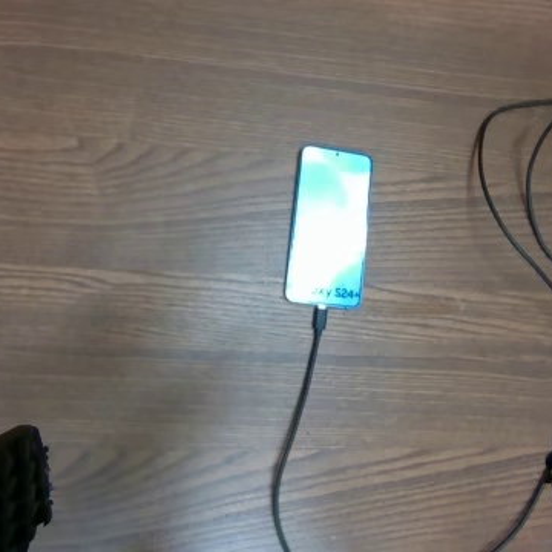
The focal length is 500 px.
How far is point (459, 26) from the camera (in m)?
0.554
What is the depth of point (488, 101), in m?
0.551
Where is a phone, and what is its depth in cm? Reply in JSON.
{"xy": [328, 235], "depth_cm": 49.1}
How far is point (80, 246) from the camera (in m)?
0.454
